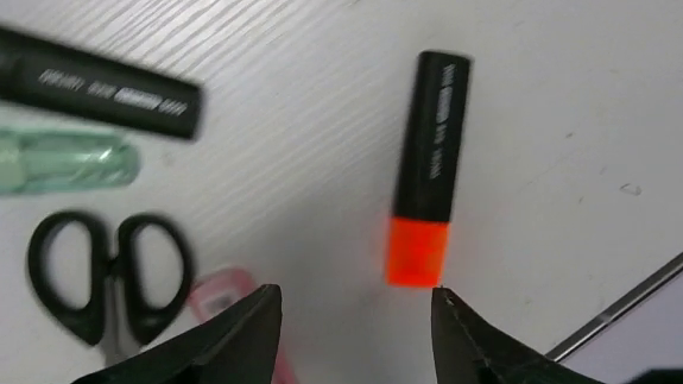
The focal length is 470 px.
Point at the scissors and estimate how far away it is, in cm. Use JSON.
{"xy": [88, 322], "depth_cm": 20.1}
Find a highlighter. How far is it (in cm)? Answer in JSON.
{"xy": [421, 216], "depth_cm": 20.9}
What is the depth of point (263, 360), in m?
0.130
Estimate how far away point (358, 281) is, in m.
0.228
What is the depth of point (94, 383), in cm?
7.4
